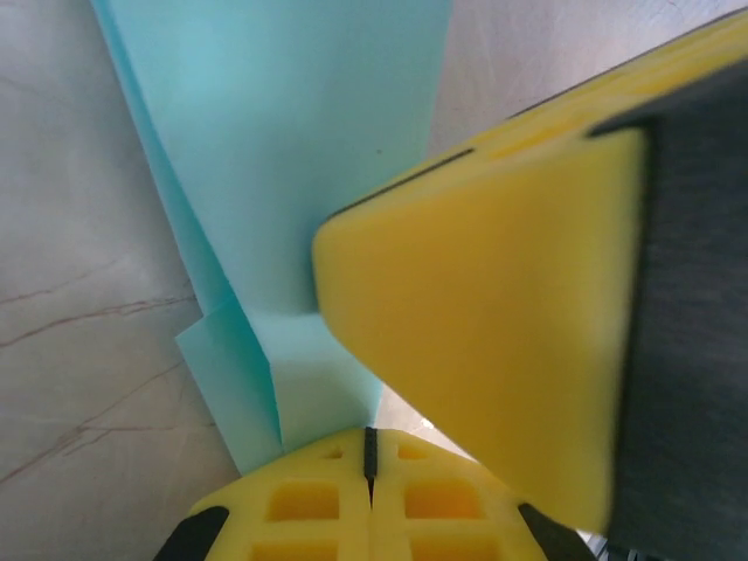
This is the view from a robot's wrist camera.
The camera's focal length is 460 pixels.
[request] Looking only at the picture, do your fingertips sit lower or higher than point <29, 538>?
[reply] Higher
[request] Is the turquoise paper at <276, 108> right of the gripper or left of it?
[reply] Left
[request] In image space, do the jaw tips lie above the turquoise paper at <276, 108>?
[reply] No
